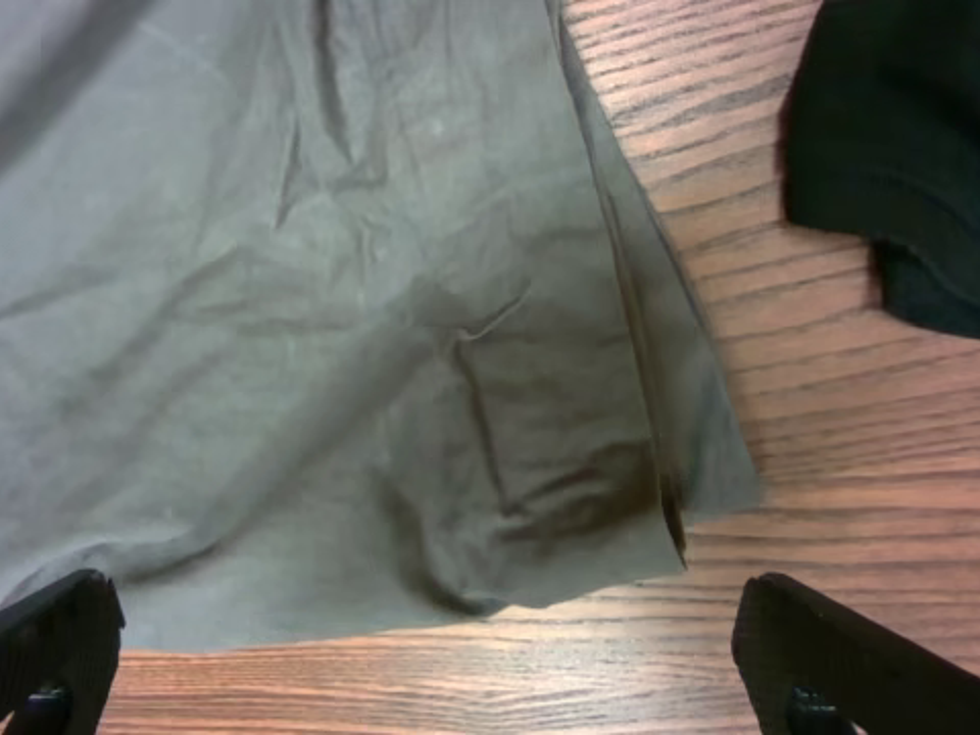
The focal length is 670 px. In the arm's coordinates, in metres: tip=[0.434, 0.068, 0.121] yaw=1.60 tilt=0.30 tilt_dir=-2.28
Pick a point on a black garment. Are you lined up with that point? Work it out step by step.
Black garment: pixel (938, 92)
Going straight down, the gripper lands at: (515, 384)
Gap right in the image ~ 0.102 m
Gap up in the image ~ 0.085 m
Image right, in the arm's axes = (cos(yaw), sin(yaw)) = (cos(1.60), sin(1.60)) = (-0.029, 1.000)
Image up, in the arm's axes = (-sin(yaw), cos(yaw)) = (-1.000, -0.029)
Move = gap right * image right + gap up * image up = 0.102 * (-0.029, 1.000) + 0.085 * (-1.000, -0.029) = (-0.088, 0.100) m
New position = tip + move = (0.434, 0.068) + (-0.088, 0.100) = (0.346, 0.168) m
Length of the move = sqrt((-0.088)**2 + 0.100**2) = 0.133 m
Lined up (within 0.02 m)? 0.133 >= 0.02, so no
